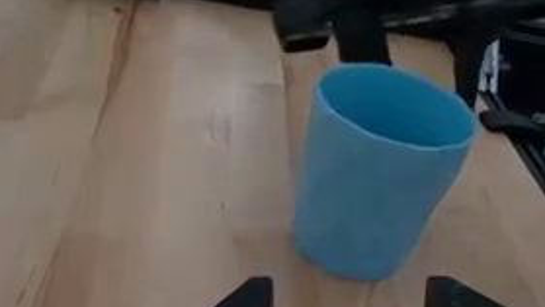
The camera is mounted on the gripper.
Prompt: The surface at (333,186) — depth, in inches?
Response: 12.9

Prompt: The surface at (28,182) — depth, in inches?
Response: 14.8

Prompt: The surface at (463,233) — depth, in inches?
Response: 16.4

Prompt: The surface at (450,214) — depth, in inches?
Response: 17.0

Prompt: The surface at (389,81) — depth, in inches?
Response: 14.5

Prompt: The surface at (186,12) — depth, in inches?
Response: 25.1

